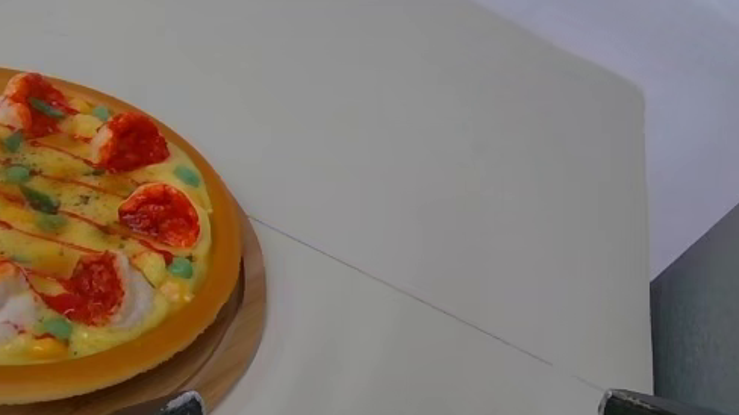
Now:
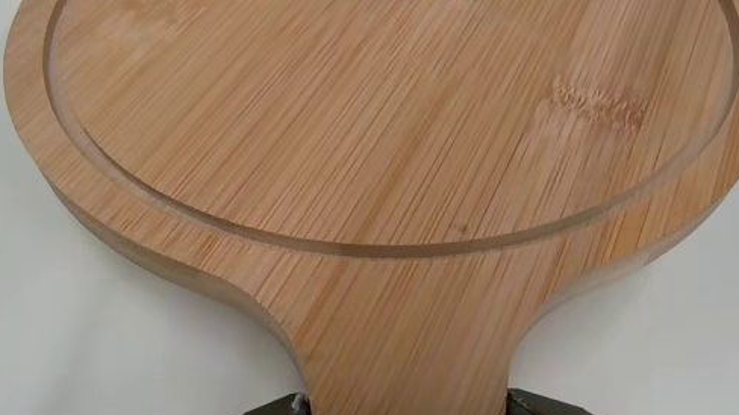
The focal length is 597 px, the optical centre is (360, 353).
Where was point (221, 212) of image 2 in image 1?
out of view
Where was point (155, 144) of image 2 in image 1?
out of view
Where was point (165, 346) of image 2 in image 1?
out of view
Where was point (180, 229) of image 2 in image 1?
out of view
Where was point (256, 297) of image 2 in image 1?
out of view
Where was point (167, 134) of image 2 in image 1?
out of view
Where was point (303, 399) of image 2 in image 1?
on the gripper
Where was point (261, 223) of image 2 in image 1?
out of view
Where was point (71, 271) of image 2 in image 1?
out of view
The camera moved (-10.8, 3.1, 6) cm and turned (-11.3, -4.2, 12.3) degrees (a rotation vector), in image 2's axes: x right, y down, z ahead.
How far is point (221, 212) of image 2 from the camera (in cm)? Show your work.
Match in image 1: out of view, so can't triangulate
Estimated depth ≈ 11.7 cm
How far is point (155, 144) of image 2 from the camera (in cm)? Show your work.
Match in image 1: out of view, so can't triangulate
Estimated depth ≈ 12.6 cm
